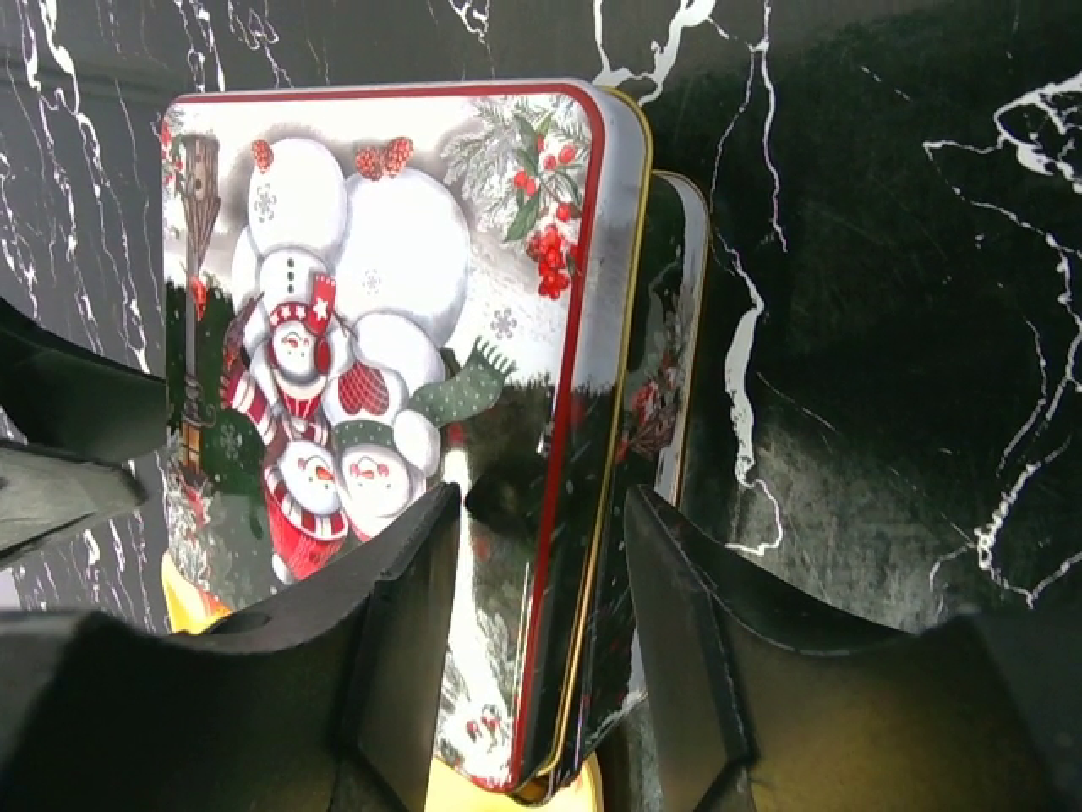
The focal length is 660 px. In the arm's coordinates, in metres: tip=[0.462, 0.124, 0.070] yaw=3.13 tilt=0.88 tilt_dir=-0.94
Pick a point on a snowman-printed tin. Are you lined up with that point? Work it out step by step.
Snowman-printed tin: at (399, 263)
Going straight down, the gripper lands at: (539, 499)
Gap right in the image: about -0.036 m
Gap up in the image: about 0.053 m
Image right, in the arm's axes = (cos(yaw), sin(yaw)) = (cos(3.13), sin(3.13)) = (-1.000, 0.012)
Image up, in the arm's axes = (-sin(yaw), cos(yaw)) = (-0.012, -1.000)
Move = gap right * image right + gap up * image up = -0.036 * (-1.000, 0.012) + 0.053 * (-0.012, -1.000) = (0.035, -0.053) m
New position = tip + move = (0.462, 0.124) + (0.035, -0.053) = (0.497, 0.071) m
Length of the move = sqrt(0.035^2 + (-0.053)^2) = 0.064 m
Lined up (within 0.02 m)? 0.064 >= 0.02, so no
